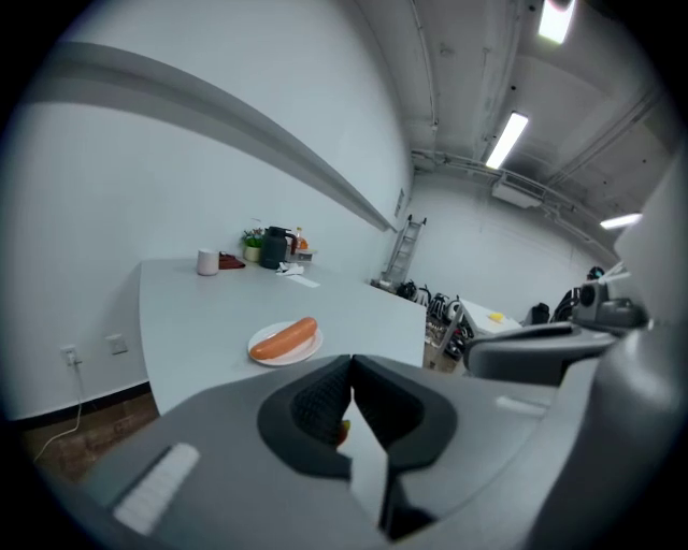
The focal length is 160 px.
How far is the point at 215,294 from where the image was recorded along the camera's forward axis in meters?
0.408

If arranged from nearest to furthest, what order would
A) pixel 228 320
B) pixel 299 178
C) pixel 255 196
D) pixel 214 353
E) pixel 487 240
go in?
pixel 214 353, pixel 228 320, pixel 255 196, pixel 299 178, pixel 487 240

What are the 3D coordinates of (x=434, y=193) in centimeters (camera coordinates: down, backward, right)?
(-183.3, -317.1, 198.3)

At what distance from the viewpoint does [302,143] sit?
29.49 inches

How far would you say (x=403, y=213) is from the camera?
3361mm

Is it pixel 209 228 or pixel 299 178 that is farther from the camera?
pixel 299 178

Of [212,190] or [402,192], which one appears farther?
[402,192]

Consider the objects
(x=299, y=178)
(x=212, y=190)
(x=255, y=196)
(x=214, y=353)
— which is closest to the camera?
(x=214, y=353)

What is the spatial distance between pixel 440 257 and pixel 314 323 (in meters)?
3.565

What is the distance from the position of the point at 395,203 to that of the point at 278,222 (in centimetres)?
225.3

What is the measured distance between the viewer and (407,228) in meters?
3.446

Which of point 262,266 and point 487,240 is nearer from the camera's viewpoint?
point 262,266

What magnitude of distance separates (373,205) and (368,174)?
1.379 ft

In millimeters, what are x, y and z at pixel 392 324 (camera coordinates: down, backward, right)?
(179, -556, 166)

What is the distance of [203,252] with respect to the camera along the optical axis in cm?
47.5

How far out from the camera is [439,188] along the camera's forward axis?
311.9cm

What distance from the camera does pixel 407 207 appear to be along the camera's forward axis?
3.444 metres

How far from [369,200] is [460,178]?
9.560 feet

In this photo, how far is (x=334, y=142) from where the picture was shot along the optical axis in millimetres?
951

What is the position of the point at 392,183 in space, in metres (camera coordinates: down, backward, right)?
(-1.400, -2.224, 0.702)

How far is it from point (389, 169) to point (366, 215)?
730 mm

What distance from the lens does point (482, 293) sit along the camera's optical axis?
2.854 m

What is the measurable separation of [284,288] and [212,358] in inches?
15.67
